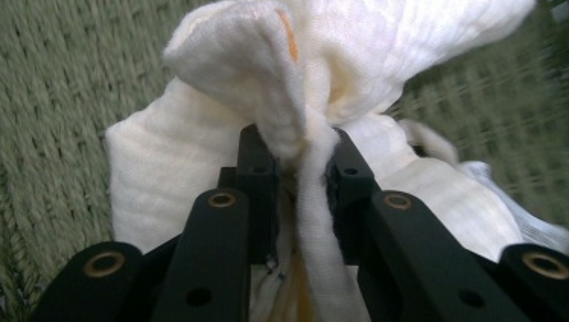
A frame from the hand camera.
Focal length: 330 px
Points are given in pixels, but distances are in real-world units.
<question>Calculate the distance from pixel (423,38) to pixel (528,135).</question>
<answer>Roughly 3.4 inches.</answer>
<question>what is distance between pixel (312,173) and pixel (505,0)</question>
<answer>Roughly 3.8 inches.</answer>
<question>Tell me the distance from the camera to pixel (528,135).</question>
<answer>Roughly 6.2 inches.</answer>
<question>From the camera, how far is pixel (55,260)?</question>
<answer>Roughly 5.3 inches.</answer>
